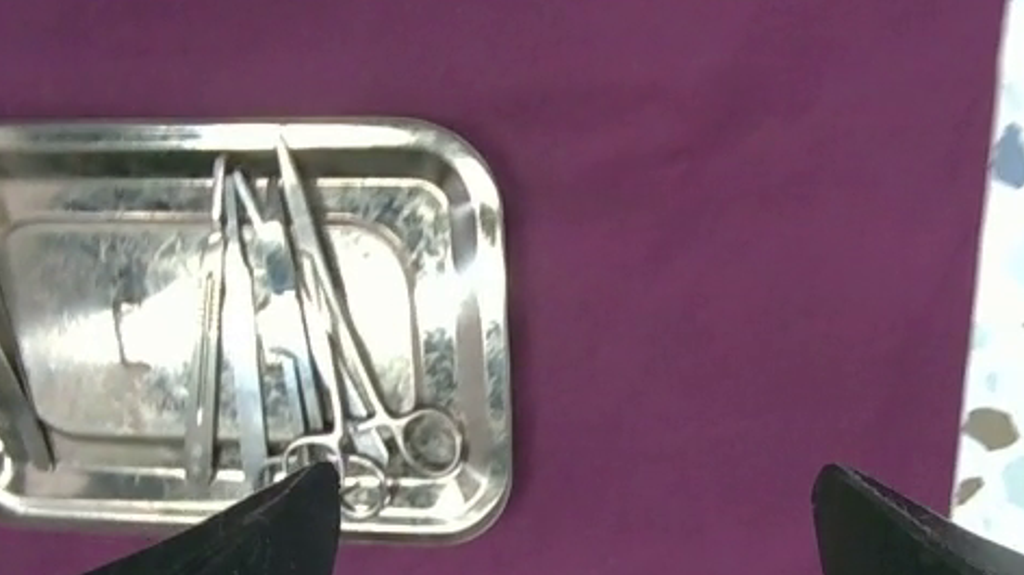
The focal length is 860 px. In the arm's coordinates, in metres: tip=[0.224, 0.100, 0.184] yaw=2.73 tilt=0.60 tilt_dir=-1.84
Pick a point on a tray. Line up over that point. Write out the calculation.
Tray: pixel (92, 213)
Going straight down, the gripper lands at: (629, 296)
Gap right in the picture ≈ -0.204 m
Gap up in the picture ≈ 0.031 m
Picture right, in the arm's axes = (cos(yaw), sin(yaw)) = (cos(2.73), sin(2.73)) = (-0.916, 0.400)
Picture up, in the arm's axes = (-sin(yaw), cos(yaw)) = (-0.400, -0.916)
Move = gap right × picture right + gap up × picture up = -0.204 × (-0.916, 0.400) + 0.031 × (-0.400, -0.916) = (0.174, -0.110) m
Goal = tip + move = (0.224, 0.100) + (0.174, -0.110) = (0.398, -0.010) m
Length of the move = √(0.174² + (-0.110)²) = 0.206 m
Already lined up (within 0.02 m)? 0.206 ≥ 0.02, so no
